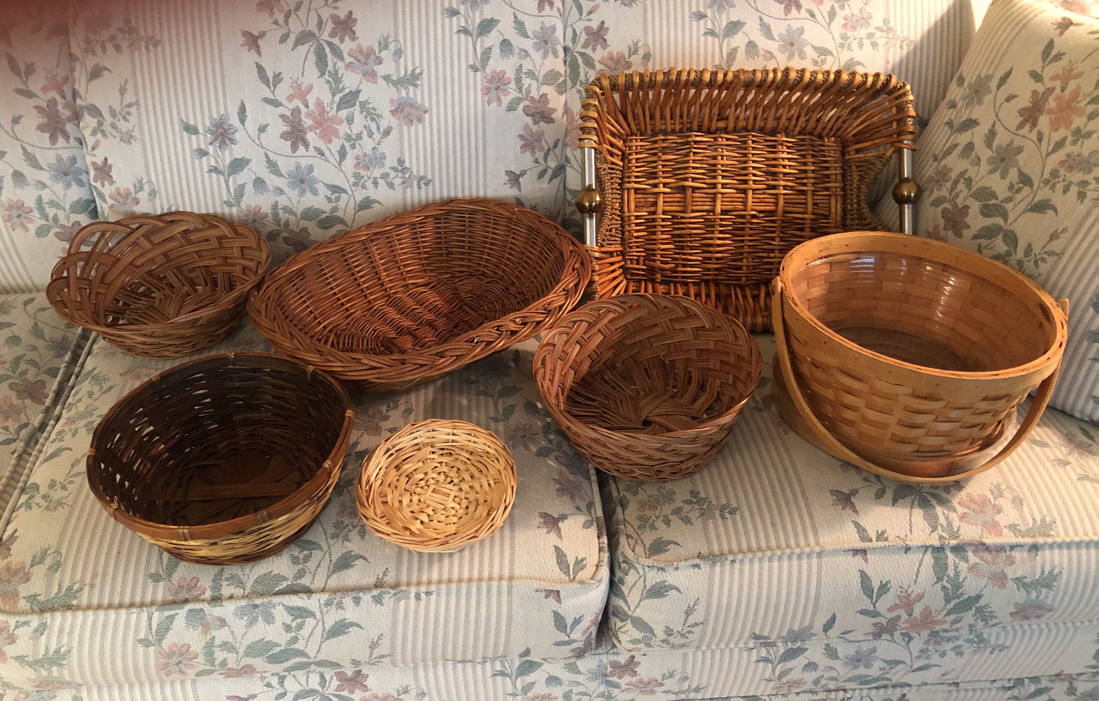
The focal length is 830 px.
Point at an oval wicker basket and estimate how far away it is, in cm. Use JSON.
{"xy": [420, 291], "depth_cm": 106.0}
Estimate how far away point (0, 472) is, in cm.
86.5
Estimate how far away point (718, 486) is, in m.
0.826
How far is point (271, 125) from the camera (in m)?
0.995
